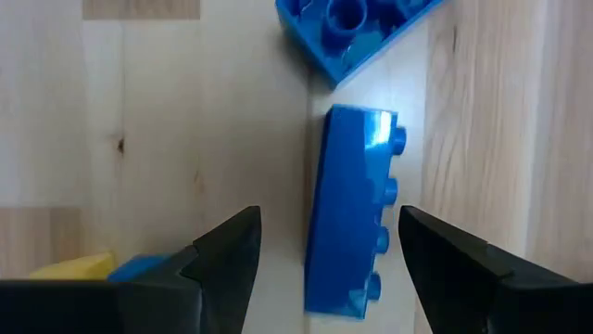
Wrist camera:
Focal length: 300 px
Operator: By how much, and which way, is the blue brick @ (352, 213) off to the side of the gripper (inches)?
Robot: right 0.2 in
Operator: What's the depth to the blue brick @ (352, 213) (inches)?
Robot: roughly 3.6 in
